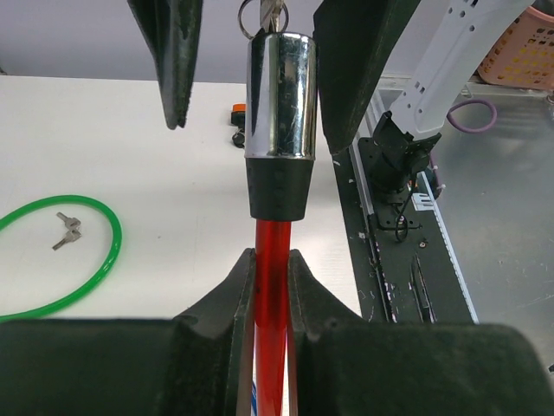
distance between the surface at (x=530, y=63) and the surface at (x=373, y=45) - 33 in
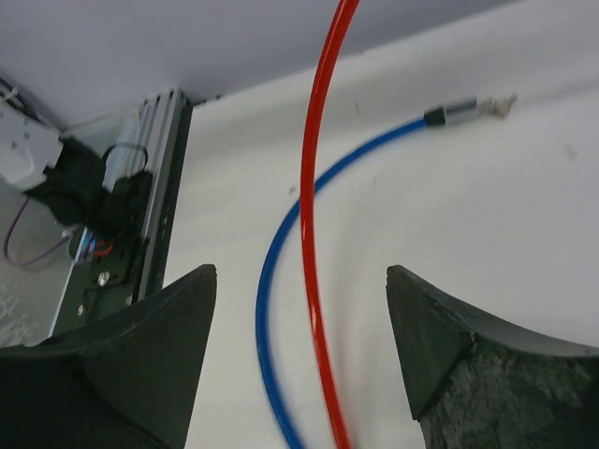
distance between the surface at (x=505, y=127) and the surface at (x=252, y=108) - 15 in
